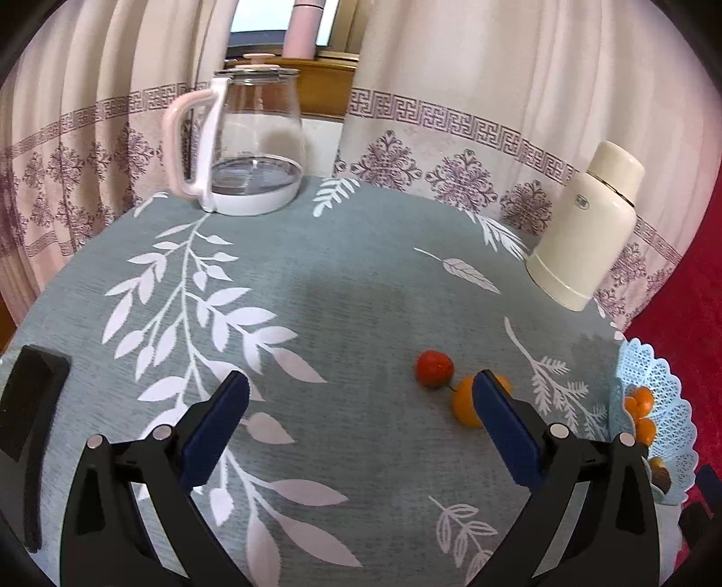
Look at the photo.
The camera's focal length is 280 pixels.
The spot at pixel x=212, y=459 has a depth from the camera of 0.07 m.
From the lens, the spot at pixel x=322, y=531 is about 0.11 m away.
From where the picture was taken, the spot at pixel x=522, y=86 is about 0.33 m away.
